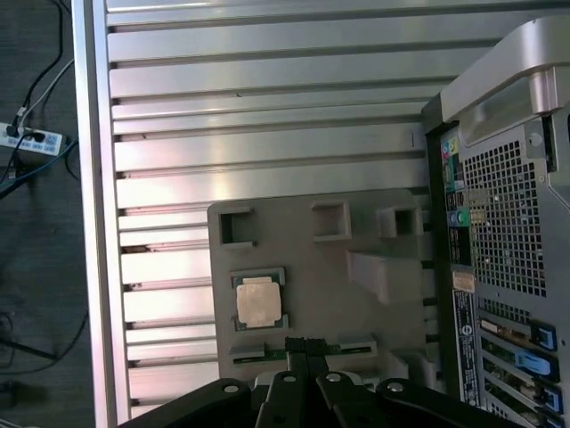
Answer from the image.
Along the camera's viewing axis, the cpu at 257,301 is 350 millimetres out.
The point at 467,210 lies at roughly 323 millimetres from the camera.
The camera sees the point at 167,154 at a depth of 374 millimetres.
